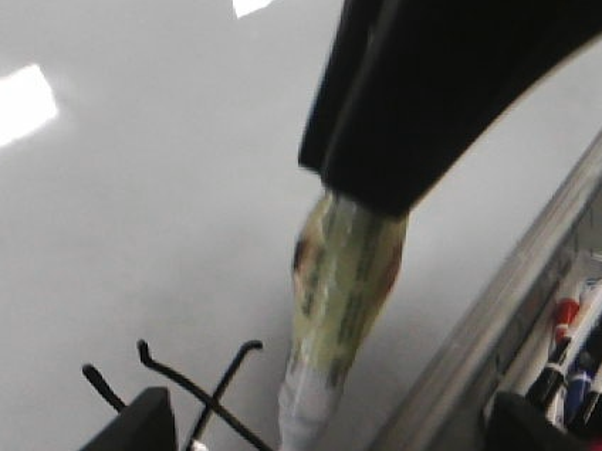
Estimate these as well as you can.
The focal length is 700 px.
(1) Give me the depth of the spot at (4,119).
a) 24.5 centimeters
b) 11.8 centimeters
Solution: a) 24.5 centimeters
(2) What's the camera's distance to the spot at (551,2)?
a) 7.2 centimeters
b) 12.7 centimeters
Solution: b) 12.7 centimeters
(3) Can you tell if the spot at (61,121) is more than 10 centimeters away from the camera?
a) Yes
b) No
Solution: a) Yes
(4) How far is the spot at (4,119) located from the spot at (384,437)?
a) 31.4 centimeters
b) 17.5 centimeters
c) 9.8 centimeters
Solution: b) 17.5 centimeters
